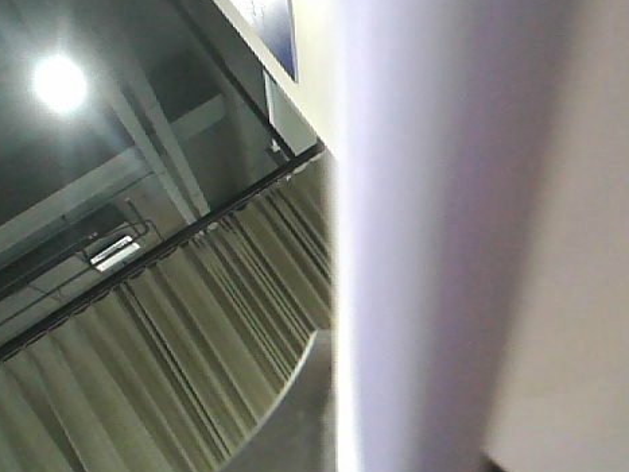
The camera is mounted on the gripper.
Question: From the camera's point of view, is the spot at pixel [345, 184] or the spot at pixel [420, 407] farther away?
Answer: The spot at pixel [420, 407].

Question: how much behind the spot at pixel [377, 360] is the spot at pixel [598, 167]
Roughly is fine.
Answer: 16 cm.

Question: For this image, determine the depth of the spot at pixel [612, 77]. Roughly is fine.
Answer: 24 cm.

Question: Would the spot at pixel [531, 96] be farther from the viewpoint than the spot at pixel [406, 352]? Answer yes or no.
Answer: No.

